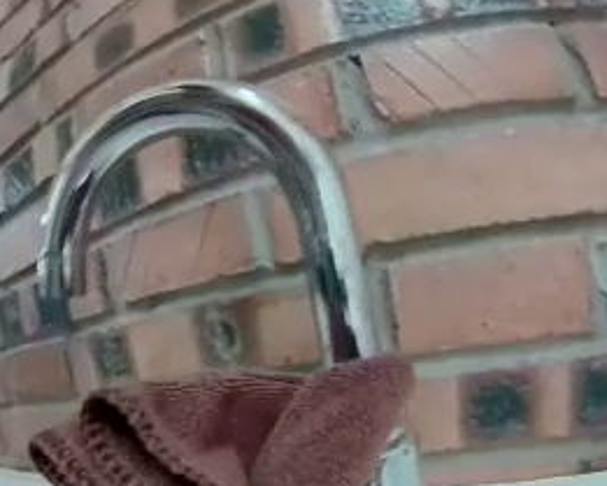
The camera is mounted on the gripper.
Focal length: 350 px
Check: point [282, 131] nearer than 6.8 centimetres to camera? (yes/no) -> No.
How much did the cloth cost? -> The photo can't show what the cloth cost, so I can't tell.
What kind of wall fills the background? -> The background is a brick wall with pale mortar lines.
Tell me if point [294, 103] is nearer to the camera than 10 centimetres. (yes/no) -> No.
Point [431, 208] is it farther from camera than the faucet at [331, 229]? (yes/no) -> Yes.
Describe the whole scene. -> A shiny, curved metal faucet stands in front of a wall of reddish bricks, some with dark patches. A reddish-brown cloth with a stitched edge is draped around the lower part of the faucet.
